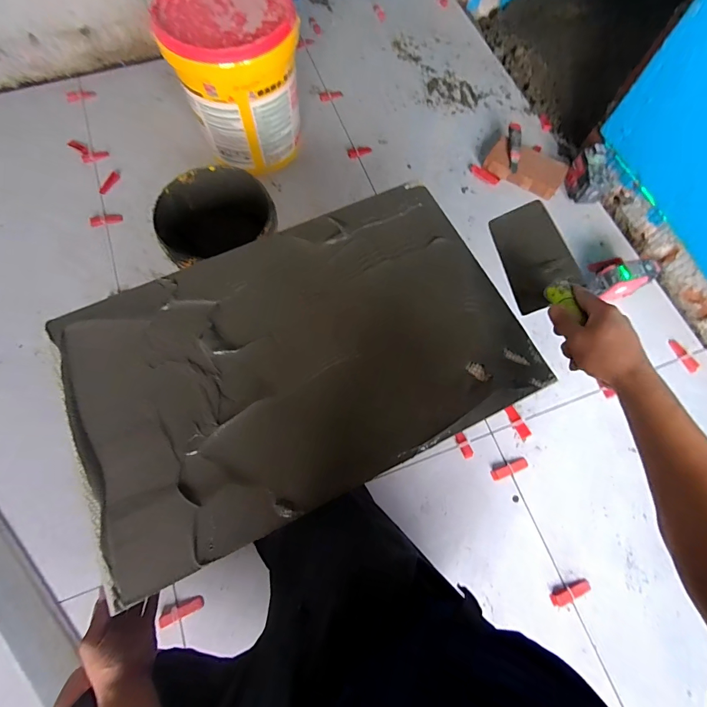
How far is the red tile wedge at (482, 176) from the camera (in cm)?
111.0
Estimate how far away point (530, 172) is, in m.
1.06
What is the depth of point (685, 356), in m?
0.93
